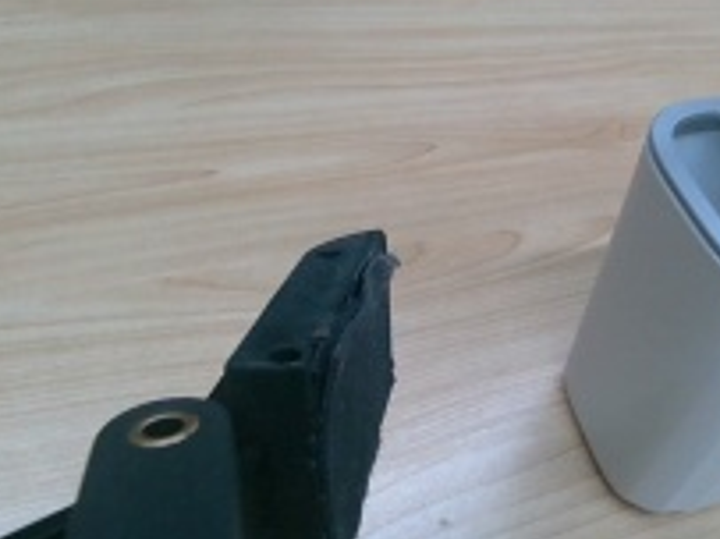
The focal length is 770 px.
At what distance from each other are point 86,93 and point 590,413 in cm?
26.1

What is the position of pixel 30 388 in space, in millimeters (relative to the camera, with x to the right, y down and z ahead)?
(-102, 37, 264)

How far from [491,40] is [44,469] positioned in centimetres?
30.7

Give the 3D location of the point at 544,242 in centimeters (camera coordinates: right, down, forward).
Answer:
(7.9, -1.1, 32.1)

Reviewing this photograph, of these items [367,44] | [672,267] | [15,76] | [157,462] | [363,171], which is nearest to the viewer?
[157,462]

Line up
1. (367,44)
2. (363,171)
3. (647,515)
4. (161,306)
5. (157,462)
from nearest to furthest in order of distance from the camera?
(157,462)
(647,515)
(161,306)
(363,171)
(367,44)

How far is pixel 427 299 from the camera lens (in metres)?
0.297

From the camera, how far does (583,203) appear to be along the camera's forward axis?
33.9 cm

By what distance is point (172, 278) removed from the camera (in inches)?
11.72

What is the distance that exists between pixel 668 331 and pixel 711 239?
0.036m

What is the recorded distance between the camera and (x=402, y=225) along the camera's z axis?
12.74 inches

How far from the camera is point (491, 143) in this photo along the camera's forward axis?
0.364 m

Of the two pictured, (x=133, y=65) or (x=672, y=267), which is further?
(x=133, y=65)

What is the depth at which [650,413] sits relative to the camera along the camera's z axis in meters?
0.213

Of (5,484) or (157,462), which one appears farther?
(5,484)

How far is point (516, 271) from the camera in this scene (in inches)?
12.20

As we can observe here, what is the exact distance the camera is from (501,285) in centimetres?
30.4

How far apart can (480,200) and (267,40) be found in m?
0.149

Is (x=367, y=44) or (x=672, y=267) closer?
(x=672, y=267)

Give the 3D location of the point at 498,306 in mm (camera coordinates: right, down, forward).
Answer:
(54, 15, 297)

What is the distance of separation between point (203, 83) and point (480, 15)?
16.7cm

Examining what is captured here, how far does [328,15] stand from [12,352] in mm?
244

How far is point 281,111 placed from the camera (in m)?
0.367
